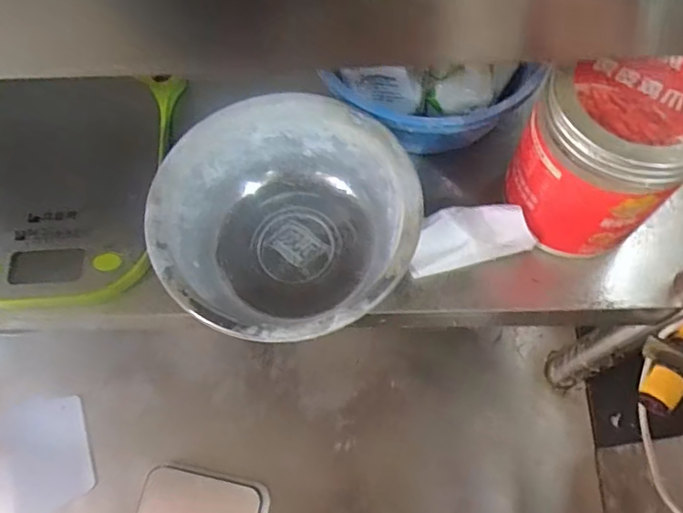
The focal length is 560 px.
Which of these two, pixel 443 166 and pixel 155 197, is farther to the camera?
pixel 443 166

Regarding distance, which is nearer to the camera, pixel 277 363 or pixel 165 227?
pixel 165 227

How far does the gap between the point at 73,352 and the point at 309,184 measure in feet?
1.193

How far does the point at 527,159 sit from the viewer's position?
1.113 feet

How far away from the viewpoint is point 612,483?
22.45 inches

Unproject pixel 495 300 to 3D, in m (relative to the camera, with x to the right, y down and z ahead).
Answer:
(0.110, 0.031, 0.397)

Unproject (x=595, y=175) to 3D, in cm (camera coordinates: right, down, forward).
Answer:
(13.6, -4.3, 30.0)

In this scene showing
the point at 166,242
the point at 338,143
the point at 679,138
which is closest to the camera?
the point at 679,138

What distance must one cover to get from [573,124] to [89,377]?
23.73 inches

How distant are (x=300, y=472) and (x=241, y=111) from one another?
419mm

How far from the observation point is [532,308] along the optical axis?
0.403 meters

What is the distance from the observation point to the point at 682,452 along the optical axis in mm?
438

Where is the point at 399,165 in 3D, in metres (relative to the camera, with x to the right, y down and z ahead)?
(0.036, -0.056, 0.346)

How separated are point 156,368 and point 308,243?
18.11 inches

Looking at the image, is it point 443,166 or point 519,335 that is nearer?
point 443,166

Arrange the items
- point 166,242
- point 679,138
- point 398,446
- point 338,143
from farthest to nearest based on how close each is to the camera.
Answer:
point 398,446 → point 338,143 → point 166,242 → point 679,138

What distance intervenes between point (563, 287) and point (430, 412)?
0.960 feet

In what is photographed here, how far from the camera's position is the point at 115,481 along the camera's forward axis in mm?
621

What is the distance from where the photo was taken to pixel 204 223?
0.375 metres

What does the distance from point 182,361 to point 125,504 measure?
16.5 centimetres

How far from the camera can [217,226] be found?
38.3 cm

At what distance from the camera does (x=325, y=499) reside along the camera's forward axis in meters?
0.606

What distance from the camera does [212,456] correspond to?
2.032 ft
